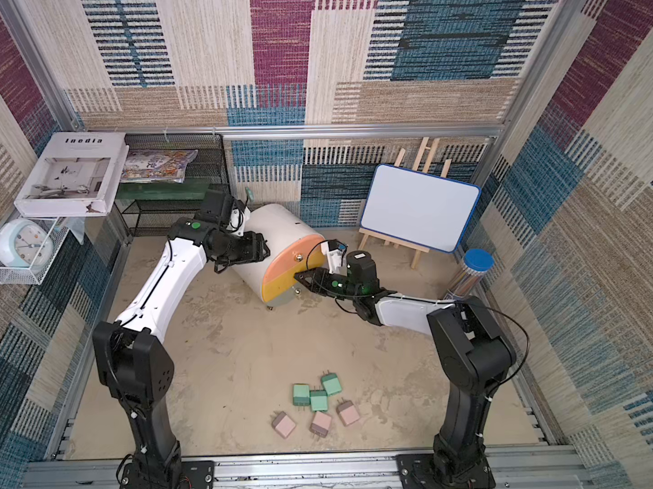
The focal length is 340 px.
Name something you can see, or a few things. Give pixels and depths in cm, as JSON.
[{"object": "green plug cube one", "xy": [330, 382], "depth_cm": 87.2}, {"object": "colourful snack bag", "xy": [139, 166], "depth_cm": 85.7}, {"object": "white magazine book", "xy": [78, 174], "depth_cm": 76.4}, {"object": "green plug cube two", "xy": [301, 396], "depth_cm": 84.4}, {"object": "green plug cube three", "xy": [319, 398], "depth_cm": 84.6}, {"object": "black wire shelf rack", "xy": [145, 209], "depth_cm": 116.9}]
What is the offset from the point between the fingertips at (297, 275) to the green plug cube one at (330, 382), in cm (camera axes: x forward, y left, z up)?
-6.5, -7.9, -27.0
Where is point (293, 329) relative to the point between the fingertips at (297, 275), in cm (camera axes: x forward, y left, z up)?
5.3, 0.7, -15.7
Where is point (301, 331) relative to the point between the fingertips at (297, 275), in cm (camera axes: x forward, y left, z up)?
5.2, -1.5, -16.3
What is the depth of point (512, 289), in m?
0.974
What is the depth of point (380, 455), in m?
0.790
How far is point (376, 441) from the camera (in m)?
0.802
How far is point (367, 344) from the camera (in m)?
0.954
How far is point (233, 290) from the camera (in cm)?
107.3
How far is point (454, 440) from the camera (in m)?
0.636
